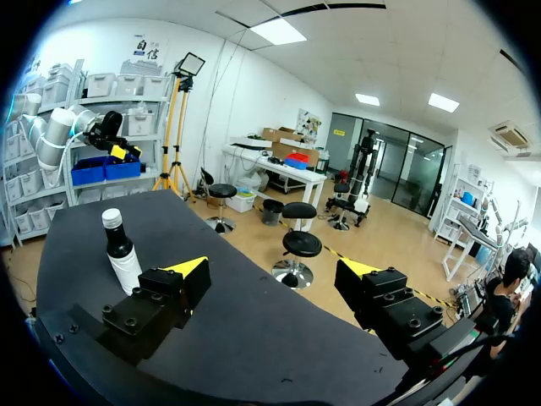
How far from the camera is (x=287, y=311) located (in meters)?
0.339

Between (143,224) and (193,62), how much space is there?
5.256ft

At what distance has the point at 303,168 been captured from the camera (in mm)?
2110

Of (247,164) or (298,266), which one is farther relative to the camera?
(247,164)

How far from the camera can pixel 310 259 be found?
1.733 m

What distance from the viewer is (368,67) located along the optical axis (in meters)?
1.906

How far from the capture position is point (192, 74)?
1.332 m

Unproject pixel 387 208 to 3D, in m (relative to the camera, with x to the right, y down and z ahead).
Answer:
(2.836, 0.224, 3.828)

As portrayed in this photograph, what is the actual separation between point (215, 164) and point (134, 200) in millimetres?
2266

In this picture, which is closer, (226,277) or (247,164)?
(226,277)

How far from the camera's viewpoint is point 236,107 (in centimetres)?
261.6

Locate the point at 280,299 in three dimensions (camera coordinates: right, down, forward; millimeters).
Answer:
(13, 234, 370)

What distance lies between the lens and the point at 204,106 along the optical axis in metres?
2.205

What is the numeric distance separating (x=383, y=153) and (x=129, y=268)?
5.562 metres

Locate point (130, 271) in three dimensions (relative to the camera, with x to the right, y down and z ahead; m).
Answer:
(-0.283, 0.141, 0.243)

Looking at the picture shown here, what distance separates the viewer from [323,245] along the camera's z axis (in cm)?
200.6

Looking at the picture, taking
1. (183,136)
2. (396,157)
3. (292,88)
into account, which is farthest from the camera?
(396,157)

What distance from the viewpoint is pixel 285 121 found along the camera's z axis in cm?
364.2

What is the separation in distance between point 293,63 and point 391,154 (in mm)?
3640

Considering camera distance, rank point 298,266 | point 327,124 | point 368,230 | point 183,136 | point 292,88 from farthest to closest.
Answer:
1. point 327,124
2. point 292,88
3. point 368,230
4. point 183,136
5. point 298,266

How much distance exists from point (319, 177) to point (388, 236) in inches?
67.08

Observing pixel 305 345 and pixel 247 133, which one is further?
pixel 247 133

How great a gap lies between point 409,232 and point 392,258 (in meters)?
1.344
